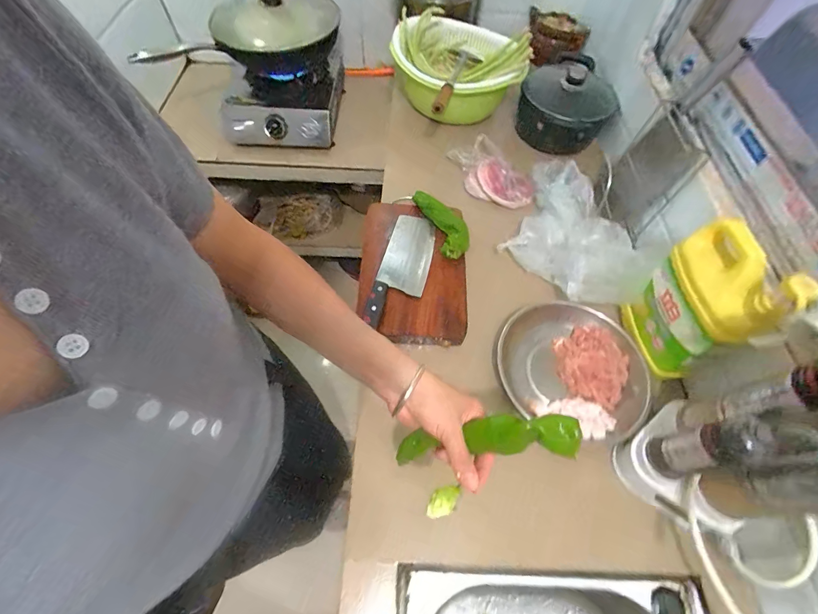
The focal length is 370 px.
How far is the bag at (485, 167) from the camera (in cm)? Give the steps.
Endpoints: (461, 148), (520, 208)
Actual size ≈ 17.8 cm
Size in the image = sqrt((520 - 461)^2 + (208 - 148)^2) = 84 px
Depth = focal length * actual size / size in the image = 370 * 17.8 / 84 = 78.4 cm
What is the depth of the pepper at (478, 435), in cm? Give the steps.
Endpoints: (399, 443), (582, 435)
Actual size ≈ 18.2 cm
Size in the image = sqrt((582 - 399)^2 + (443 - 435)^2) = 183 px
Depth = focal length * actual size / size in the image = 370 * 18.2 / 183 = 36.8 cm
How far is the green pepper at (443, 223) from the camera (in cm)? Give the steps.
Endpoints: (420, 190), (459, 258)
Actual size ≈ 14.2 cm
Size in the image = sqrt((459 - 420)^2 + (258 - 190)^2) = 78 px
Depth = focal length * actual size / size in the image = 370 * 14.2 / 78 = 67.4 cm
